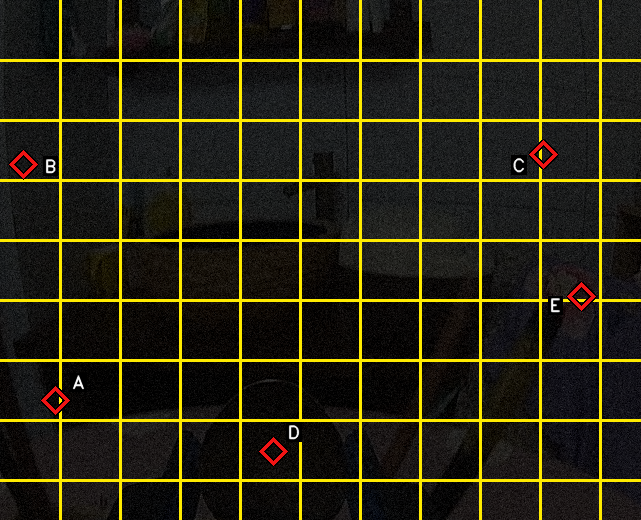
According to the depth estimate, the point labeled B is 31.0 inches from the camera.
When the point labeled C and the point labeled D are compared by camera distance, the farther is the point labeled C.
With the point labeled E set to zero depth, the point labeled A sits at 8.0 inches.
